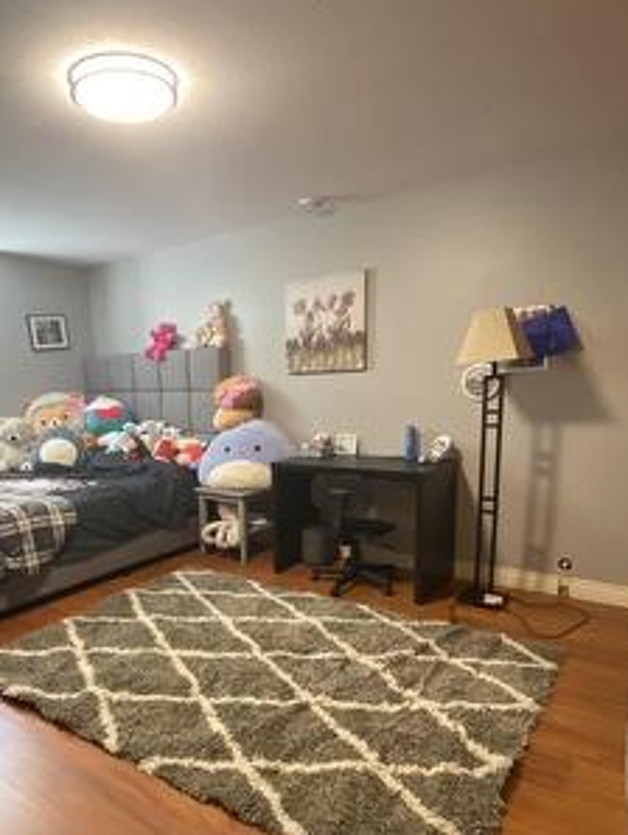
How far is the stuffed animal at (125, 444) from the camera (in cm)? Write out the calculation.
Edge pixels: (95, 442), (146, 442)
Actual size ≈ 36.5 cm
Apparent size = 146 - 95 = 51 px
Focal length ≈ 560 px
Distance = focal length × actual size / apparent size = 560 × 36.5 / 51 = 400.8 cm
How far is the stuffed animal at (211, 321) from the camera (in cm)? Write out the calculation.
Edge pixels: (217, 300), (217, 348)
Actual size ≈ 35.0 cm
Apparent size = 348 - 300 = 48 px
Distance = focal length × actual size / apparent size = 560 × 35.0 / 48 = 408.3 cm
